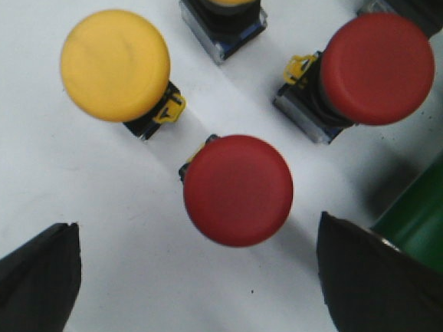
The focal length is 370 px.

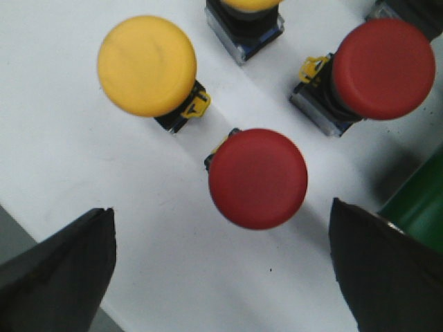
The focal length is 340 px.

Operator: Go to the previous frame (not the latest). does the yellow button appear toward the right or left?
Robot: Left
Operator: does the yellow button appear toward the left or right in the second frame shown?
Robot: Left
